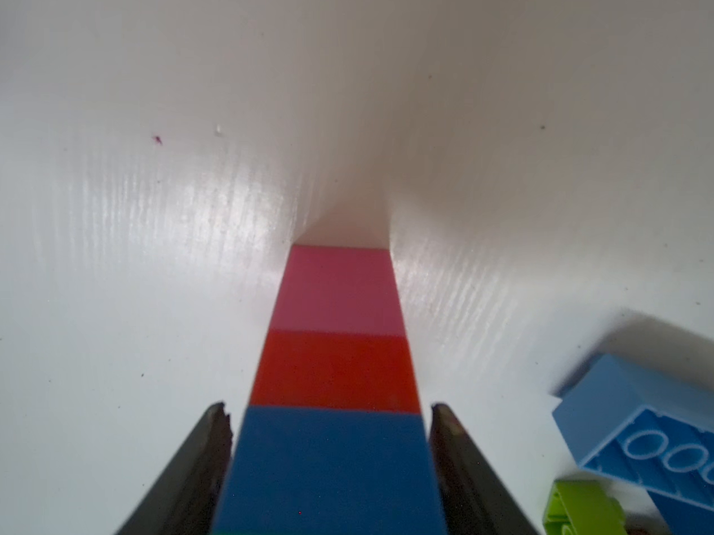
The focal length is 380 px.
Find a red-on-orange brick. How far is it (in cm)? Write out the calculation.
Pixel: (337, 371)
Edge pixels: (259, 366), (413, 375)
Span in the image = sqrt((413 - 259)^2 + (375 - 366)^2) = 154 px
Real span ≈ 3.2 cm
Distance = focal length * real span / span in the image = 380 * 3.2 / 154 = 7.9 cm
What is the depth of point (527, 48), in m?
0.092
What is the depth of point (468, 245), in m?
0.115
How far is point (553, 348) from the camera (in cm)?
13.1
